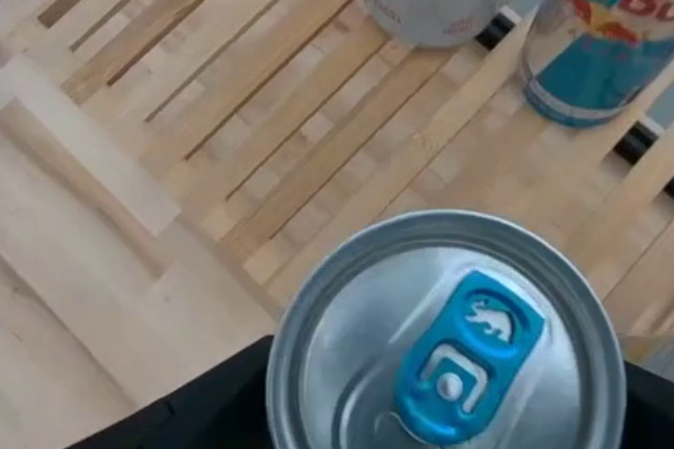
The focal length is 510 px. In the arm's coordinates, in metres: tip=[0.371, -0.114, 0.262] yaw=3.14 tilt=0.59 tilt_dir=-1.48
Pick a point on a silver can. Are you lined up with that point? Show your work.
Silver can: at (446, 388)
Going straight down, the gripper lands at: (420, 352)
Gap right in the picture ≈ 0.003 m
Gap up in the picture ≈ -0.007 m
Picture right, in the arm's axes = (cos(yaw), sin(yaw)) = (cos(3.14), sin(3.14)) = (-1.000, 0.002)
Picture up, in the arm's axes = (-sin(yaw), cos(yaw)) = (-0.002, -1.000)
Move = gap right · picture right + gap up · picture up = 0.003 · (-1.000, 0.002) + (-0.007) · (-0.002, -1.000) = (-0.003, 0.007) m
Goal = tip + move = (0.371, -0.114) + (-0.003, 0.007) = (0.368, -0.107) m
Length of the move = √((-0.003)² + 0.007²) = 0.008 m
Lined up (within 0.02 m)? 0.008 < 0.02, so yes
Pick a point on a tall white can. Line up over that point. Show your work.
Tall white can: at (432, 10)
Going straight down, the gripper lands at: (420, 352)
Gap right in the picture ≈ 0.010 m
Gap up in the picture ≈ 0.138 m
Picture right, in the arm's axes = (cos(yaw), sin(yaw)) = (cos(3.14), sin(3.14)) = (-1.000, 0.002)
Picture up, in the arm's axes = (-sin(yaw), cos(yaw)) = (-0.002, -1.000)
Move = gap right · picture right + gap up · picture up = 0.010 · (-1.000, 0.002) + 0.138 · (-0.002, -1.000) = (-0.010, -0.138) m
Goal = tip + move = (0.371, -0.114) + (-0.010, -0.138) = (0.361, -0.252) m
Length of the move = √((-0.010)² + (-0.138)²) = 0.138 m
Lined up before moving (within 0.02 m)? 0.138 ≥ 0.02, so no
